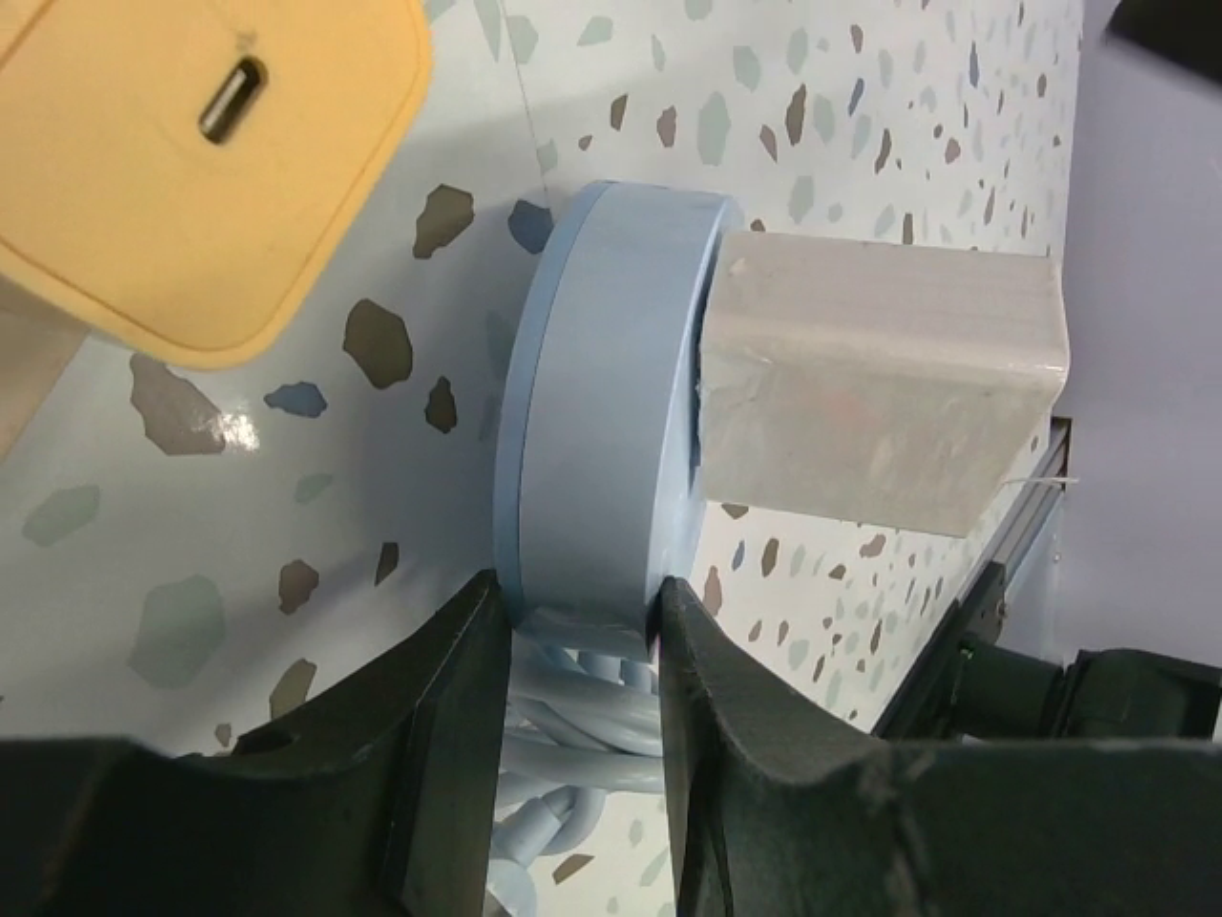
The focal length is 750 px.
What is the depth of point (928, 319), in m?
0.12
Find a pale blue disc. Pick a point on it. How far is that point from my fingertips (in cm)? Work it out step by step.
Where the fingertips would meet: pixel (582, 588), depth ≈ 14.8 cm
Pale blue disc: pixel (592, 381), depth ≈ 11.7 cm
Ahead = object depth - fingertip depth = 11.7 - 14.8 = -3.1 cm
Right of the fingertips ≈ 0.3 cm
Down from the fingertips ≈ -3.7 cm
Distance = sqrt(ahead^2 + right^2 + down^2) = sqrt((-3.1)^2 + 0.3^2 + (-3.7)^2) = 4.8 cm
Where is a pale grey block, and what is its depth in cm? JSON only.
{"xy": [879, 392], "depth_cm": 11.9}
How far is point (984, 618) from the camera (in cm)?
53.0
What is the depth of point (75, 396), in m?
0.12
